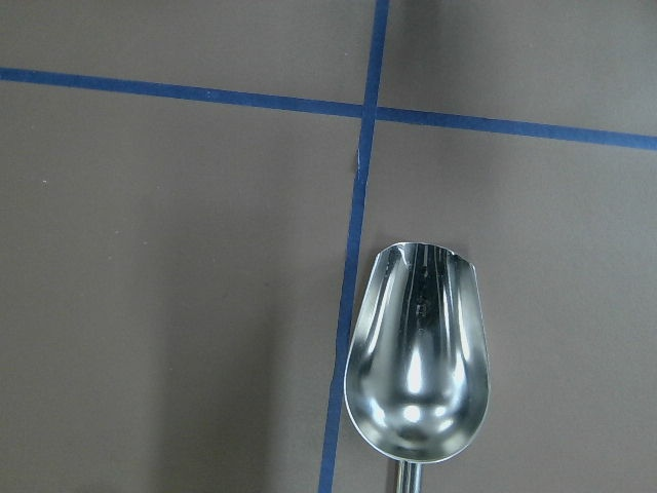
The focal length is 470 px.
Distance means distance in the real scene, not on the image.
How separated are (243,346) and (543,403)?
229mm

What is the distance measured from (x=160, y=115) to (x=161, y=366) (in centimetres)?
19.1

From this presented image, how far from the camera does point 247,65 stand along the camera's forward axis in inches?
14.22

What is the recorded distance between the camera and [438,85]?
358 mm

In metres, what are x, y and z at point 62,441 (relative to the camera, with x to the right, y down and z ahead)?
(-0.205, 0.151, 0.363)

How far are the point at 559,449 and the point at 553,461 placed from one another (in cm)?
1.0

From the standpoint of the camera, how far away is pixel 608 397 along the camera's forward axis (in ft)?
1.164

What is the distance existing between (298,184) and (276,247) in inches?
1.98

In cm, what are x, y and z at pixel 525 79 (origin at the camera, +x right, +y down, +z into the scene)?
(14.7, -12.4, 35.7)

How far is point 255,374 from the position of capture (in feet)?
1.183

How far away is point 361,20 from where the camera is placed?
359 millimetres

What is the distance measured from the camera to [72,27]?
0.364m

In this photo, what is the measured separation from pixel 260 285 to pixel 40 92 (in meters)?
0.225

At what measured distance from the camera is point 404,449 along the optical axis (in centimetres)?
32.6

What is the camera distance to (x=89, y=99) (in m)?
0.364

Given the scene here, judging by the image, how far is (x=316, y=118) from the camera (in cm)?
36.0

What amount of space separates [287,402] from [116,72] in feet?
0.931

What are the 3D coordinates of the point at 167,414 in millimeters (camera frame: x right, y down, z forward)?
(-123, 129, 362)

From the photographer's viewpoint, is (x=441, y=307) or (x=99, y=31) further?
(x=99, y=31)
